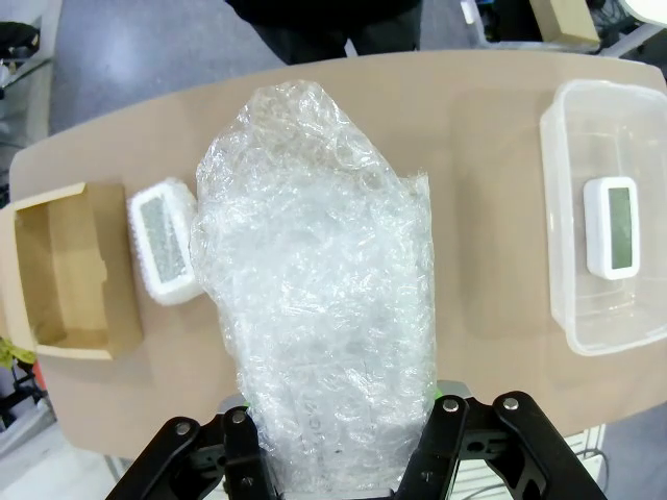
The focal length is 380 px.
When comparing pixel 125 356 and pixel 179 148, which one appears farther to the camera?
pixel 125 356

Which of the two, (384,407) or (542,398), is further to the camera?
(542,398)

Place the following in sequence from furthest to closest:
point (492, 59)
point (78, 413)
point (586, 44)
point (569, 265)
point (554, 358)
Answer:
point (586, 44), point (78, 413), point (554, 358), point (492, 59), point (569, 265)

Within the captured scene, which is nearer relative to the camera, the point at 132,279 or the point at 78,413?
the point at 132,279

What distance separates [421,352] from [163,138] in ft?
1.705

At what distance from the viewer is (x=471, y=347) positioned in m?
0.489

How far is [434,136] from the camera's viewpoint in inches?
18.16

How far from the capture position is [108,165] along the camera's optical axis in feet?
1.646

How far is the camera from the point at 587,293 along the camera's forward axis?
464 mm

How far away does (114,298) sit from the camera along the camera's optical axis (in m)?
0.463

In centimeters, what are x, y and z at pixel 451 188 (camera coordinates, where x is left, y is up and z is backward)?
(-14.6, 8.8, -46.7)

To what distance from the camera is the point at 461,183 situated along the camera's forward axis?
46.5 centimetres

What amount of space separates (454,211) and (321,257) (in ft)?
1.372

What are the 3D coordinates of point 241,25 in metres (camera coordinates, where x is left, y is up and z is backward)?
(0.405, 0.969, -1.349)

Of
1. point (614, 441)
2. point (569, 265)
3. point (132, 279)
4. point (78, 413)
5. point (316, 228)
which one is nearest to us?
point (316, 228)

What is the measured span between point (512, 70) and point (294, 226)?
501 mm

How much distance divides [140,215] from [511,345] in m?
0.532

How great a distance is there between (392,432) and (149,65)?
5.885ft

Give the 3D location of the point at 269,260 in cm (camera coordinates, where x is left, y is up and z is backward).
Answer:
(1.6, -0.1, -8.6)

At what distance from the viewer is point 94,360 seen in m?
0.546

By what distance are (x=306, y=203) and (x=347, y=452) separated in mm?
69

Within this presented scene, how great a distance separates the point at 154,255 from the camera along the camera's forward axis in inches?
17.38

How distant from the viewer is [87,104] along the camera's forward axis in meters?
1.431
